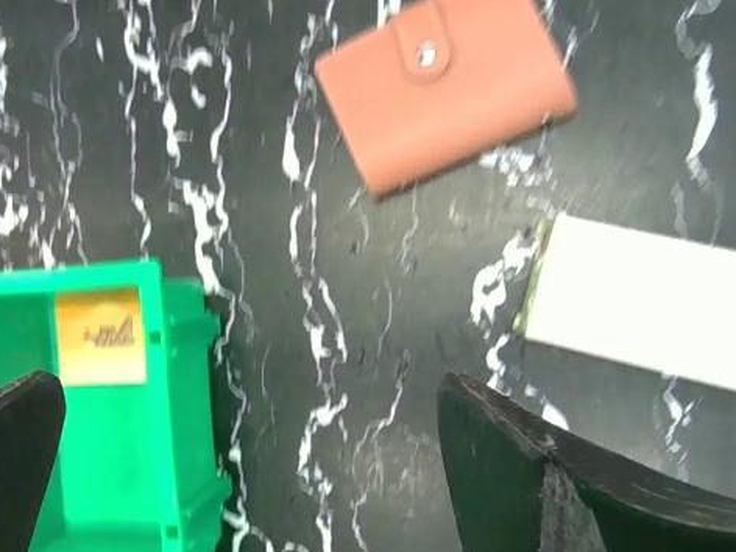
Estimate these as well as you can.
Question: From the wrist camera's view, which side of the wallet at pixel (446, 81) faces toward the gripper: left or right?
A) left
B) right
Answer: A)

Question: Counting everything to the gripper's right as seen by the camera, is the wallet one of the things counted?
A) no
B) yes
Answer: B)

